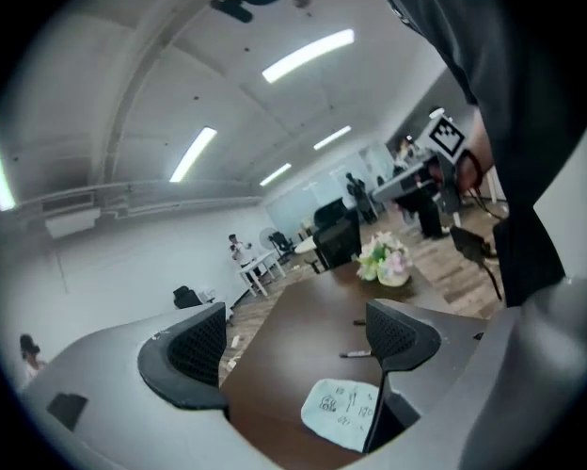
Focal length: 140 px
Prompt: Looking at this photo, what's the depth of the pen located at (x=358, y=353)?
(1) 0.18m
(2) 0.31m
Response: 2

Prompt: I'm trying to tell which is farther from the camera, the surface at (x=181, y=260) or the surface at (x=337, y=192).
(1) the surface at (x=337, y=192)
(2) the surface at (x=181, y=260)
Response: 1

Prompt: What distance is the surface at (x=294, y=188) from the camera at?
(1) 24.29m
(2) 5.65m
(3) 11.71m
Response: 2

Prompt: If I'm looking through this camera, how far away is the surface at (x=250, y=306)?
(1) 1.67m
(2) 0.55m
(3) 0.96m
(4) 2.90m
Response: 4

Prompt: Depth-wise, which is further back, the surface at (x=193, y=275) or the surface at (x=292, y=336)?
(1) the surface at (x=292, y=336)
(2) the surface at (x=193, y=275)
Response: 2

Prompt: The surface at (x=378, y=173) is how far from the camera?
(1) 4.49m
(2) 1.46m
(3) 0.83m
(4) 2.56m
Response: 1

